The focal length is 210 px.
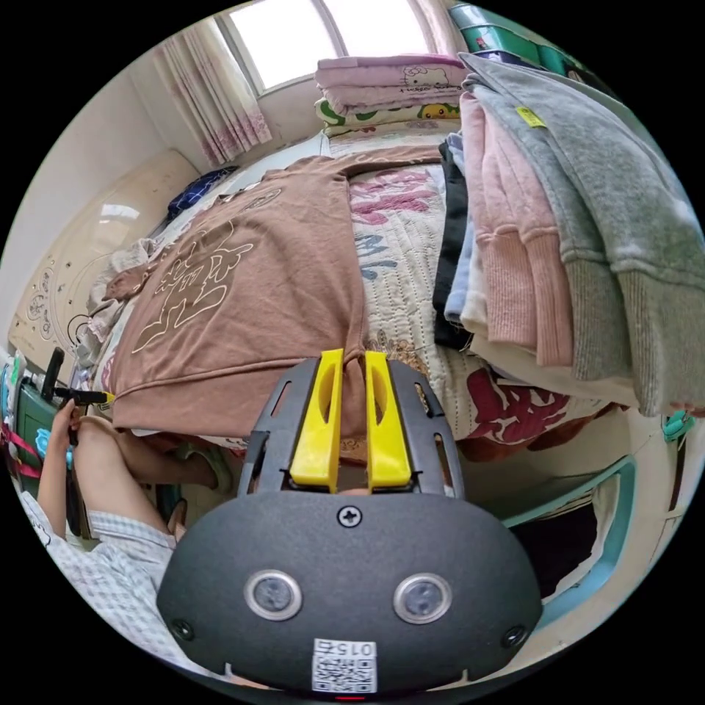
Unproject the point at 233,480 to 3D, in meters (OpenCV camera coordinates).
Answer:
(-0.593, 0.604, 0.835)

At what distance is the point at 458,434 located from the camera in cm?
24.2

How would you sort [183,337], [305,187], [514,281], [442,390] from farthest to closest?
[305,187] → [183,337] → [442,390] → [514,281]

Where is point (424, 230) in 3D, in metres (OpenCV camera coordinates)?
(0.130, -0.231, 0.319)

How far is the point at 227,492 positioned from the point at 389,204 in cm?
132.3

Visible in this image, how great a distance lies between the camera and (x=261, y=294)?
0.314 meters

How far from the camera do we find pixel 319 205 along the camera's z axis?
41.3 cm

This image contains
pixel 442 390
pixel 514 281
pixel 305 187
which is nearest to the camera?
pixel 514 281

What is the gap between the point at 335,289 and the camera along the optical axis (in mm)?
280

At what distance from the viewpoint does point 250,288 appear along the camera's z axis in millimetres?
329

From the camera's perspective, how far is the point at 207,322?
32.2cm

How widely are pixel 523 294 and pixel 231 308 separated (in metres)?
0.402

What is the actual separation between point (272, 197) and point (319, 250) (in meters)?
0.431

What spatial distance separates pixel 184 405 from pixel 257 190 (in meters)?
0.844

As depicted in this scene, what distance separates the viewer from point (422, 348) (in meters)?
0.249

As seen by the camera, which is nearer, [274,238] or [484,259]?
[484,259]

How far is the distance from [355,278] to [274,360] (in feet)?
0.522

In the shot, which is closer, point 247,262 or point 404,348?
point 404,348

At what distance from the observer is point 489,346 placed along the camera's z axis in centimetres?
17.5

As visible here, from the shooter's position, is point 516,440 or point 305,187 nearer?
point 516,440

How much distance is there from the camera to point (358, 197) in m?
0.450

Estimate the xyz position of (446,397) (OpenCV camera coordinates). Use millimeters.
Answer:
(116, 46, 236)
